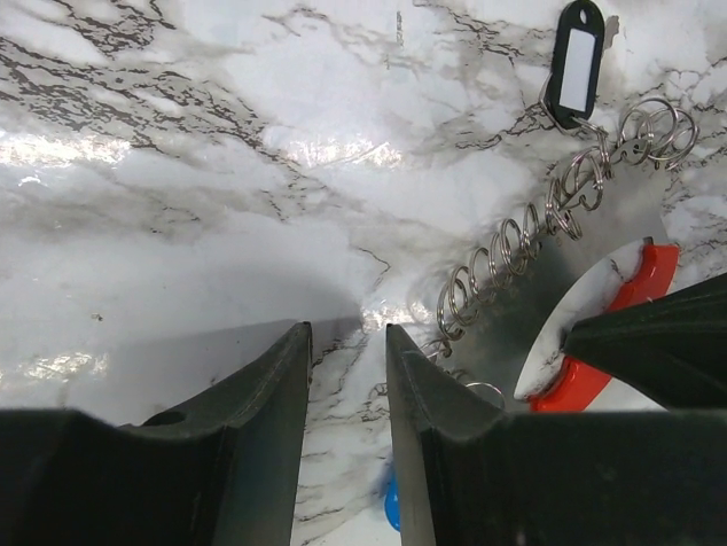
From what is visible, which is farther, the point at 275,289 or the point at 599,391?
the point at 599,391

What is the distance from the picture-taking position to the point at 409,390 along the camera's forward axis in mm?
90

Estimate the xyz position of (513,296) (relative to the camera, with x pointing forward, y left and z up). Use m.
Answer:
(0.188, -0.063, -0.010)

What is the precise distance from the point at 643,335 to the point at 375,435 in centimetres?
10.9

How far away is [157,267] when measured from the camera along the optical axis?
13.1 centimetres

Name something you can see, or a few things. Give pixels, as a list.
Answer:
- rings (513, 243)

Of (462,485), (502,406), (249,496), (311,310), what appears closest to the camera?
(462,485)

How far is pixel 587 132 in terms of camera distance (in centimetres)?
19.0

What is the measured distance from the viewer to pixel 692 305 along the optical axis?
0.161 metres

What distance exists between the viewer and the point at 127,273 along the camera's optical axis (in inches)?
5.04

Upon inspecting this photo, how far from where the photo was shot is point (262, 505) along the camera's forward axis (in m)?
0.081

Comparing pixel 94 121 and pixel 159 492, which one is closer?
pixel 159 492

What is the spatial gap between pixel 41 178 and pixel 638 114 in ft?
0.750

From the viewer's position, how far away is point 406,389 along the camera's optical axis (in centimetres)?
9.0

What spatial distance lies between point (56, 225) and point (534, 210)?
16.7cm

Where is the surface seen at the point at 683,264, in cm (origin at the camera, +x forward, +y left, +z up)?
(23.3, -16.9, 0.5)

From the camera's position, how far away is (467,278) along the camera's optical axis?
6.97 inches

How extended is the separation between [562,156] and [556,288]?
5.7 cm
